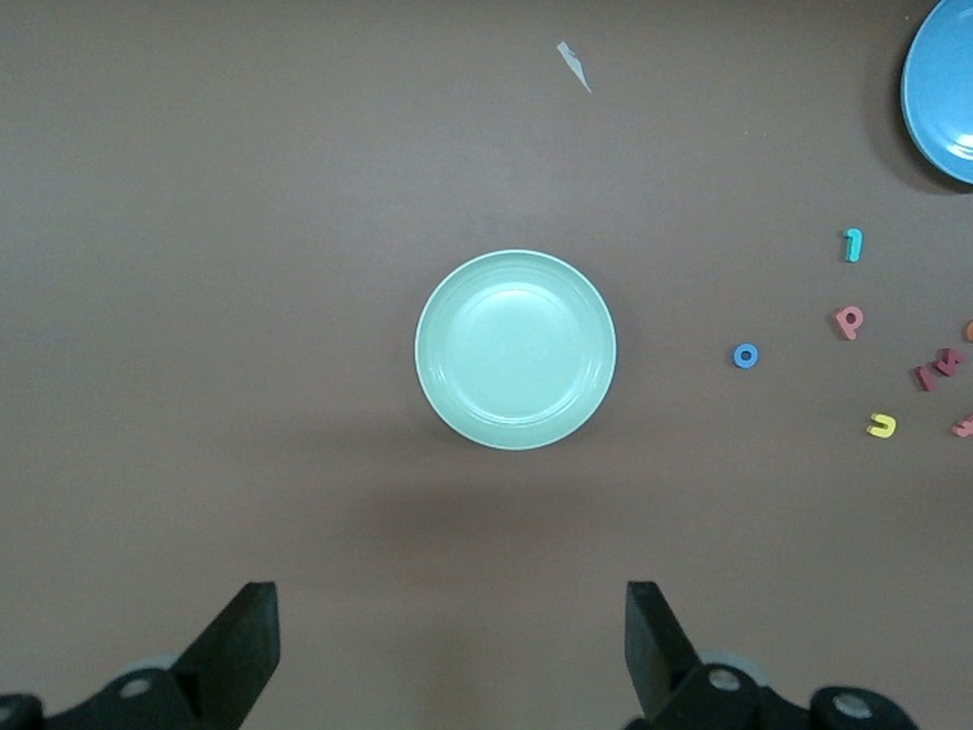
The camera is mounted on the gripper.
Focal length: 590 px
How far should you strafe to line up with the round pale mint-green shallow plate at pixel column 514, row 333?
For the round pale mint-green shallow plate: 0.033 metres right.
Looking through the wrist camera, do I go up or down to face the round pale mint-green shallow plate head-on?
Up, toward the round pale mint-green shallow plate.
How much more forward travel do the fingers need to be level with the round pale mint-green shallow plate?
Estimated 0.440 metres.
